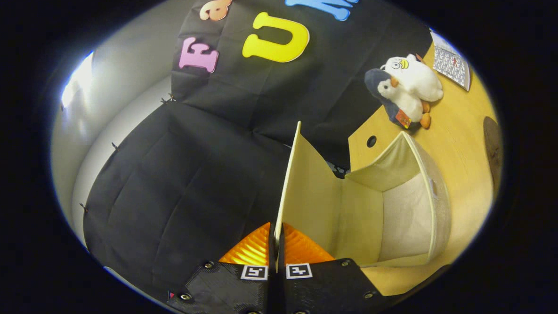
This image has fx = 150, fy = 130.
Input: Which has the lower depth value, the point at [259, 146] or the storage box at [394, 208]?
Output: storage box at [394, 208]
Input: how far away is the point at [256, 130] from the storage box at [394, 208]
[metres]
Output: 0.914
Input: Quick one: the point at [150, 191] or the point at [383, 201], which is farther out from the camera?
Output: point at [150, 191]
Input: Of the point at [395, 103] and the point at [258, 171], is the latter farther from the camera? Write 1 for yes and 0 for no.
Output: 1
Input: Can you tell me whether the point at [256, 130] or the point at [384, 168] is closer to the camera?
Output: point at [384, 168]
Input: Determine the distance from the point at [384, 168] to the point at [259, 146]. [metres]
Output: 0.760
Input: How long would a straight line from the point at [150, 191] to the point at [395, 103] be? [metres]
Output: 1.089
